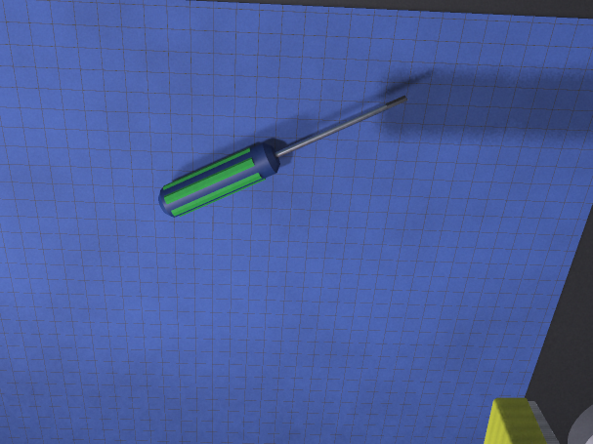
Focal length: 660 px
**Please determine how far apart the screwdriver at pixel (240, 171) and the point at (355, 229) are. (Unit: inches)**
3.1 in

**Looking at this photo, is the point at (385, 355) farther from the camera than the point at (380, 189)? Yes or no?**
yes

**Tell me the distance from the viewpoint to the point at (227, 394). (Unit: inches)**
16.9 in

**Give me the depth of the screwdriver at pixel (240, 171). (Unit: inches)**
12.8 in

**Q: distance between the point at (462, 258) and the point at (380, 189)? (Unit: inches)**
2.6 in

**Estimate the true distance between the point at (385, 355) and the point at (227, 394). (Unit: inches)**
4.1 in

